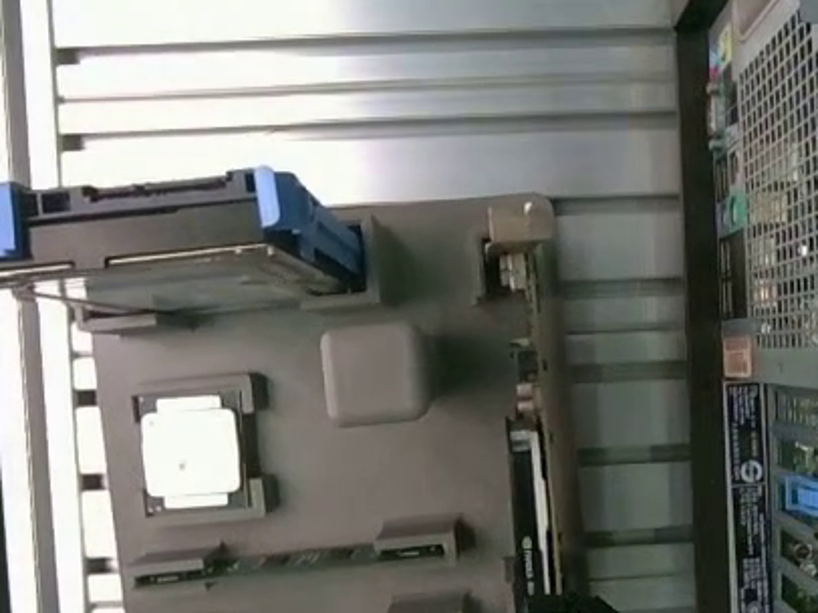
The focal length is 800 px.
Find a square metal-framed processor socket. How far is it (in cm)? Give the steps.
Location: (198, 442)
Edges: (198, 379), (210, 521)
Span in pixels = √((210 − 198)² + (521 − 379)²) = 143 px
True span ≈ 6.4 cm
Depth = focal length × true span / span in pixels = 800 × 6.4 / 143 = 35.8 cm
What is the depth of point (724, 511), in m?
0.37
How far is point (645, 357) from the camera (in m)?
0.38
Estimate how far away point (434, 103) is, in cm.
37.5
